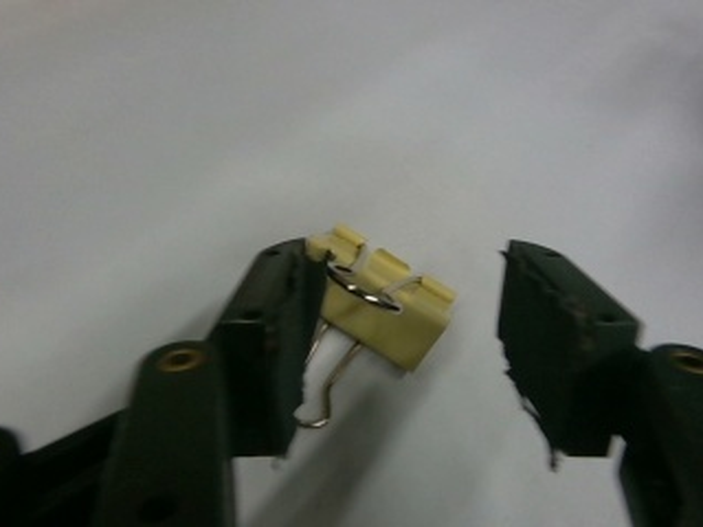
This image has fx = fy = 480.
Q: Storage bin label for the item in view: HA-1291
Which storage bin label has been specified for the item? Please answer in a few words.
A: Bin HA-1291
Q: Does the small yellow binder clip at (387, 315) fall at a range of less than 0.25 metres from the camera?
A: Yes
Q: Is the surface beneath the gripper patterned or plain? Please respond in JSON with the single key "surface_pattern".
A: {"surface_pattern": "plain"}
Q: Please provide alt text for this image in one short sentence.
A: A yellow binder clip lies between the dark jaws of a gripper on a pale surface.
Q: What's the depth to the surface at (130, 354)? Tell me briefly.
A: It's 0.119 metres away.
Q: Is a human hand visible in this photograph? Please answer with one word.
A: No
